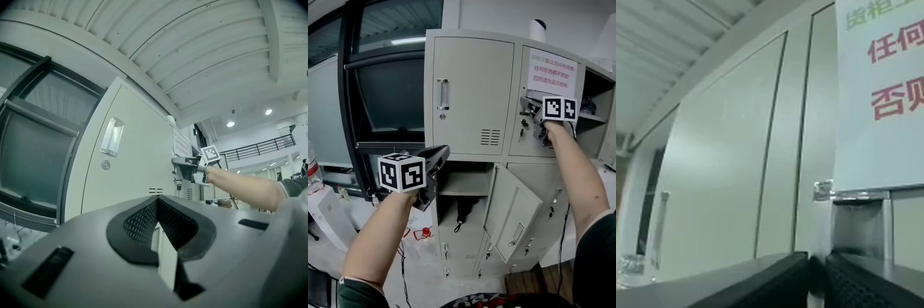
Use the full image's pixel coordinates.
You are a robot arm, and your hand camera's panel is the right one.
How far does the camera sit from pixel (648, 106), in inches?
112.3 in.
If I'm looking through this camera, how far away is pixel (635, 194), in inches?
132.6 in.
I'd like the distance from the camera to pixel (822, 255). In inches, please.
4.2 in.
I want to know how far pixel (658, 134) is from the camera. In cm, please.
304.1 cm.
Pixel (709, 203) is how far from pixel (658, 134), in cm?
323.7 cm.
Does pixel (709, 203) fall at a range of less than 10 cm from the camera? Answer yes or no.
No.
